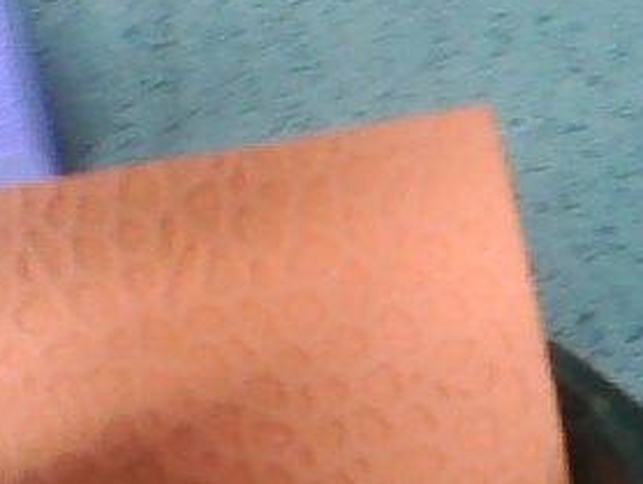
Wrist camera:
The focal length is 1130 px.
(1) Give me the depth of point [558, 248].
A) 36.5 inches
B) 11.8 inches
C) 20.7 inches
D) 64.3 inches
Solution: B
(2) For my depth test, please say which of point [225, 286] and point [577, 265] is the farther object.
A) point [577, 265]
B) point [225, 286]
Solution: A
(3) I'd like the distance from the camera to point [503, 443].
A) 6.3 inches
B) 2.4 inches
C) 3.9 inches
D) 10.2 inches
Solution: C
